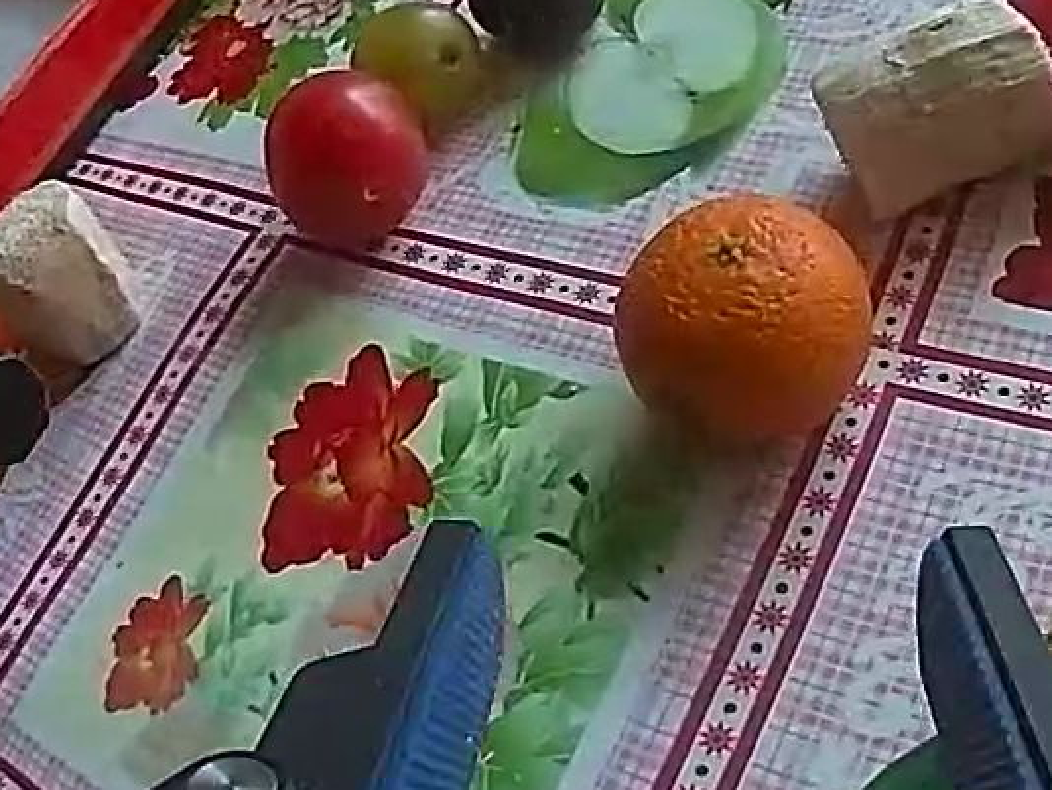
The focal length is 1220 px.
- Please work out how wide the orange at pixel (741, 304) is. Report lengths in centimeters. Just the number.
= 3
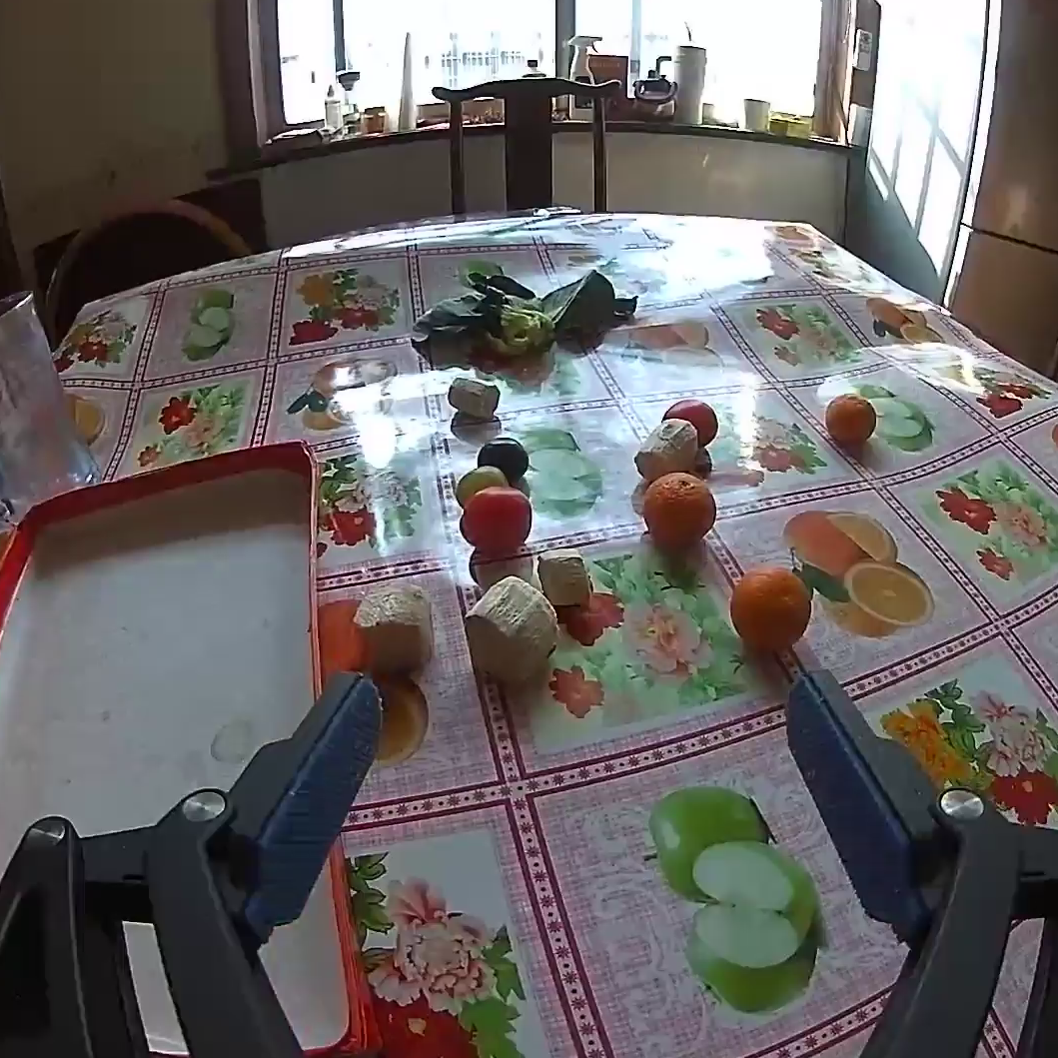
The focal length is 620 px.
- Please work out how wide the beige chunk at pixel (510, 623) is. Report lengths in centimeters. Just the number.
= 3
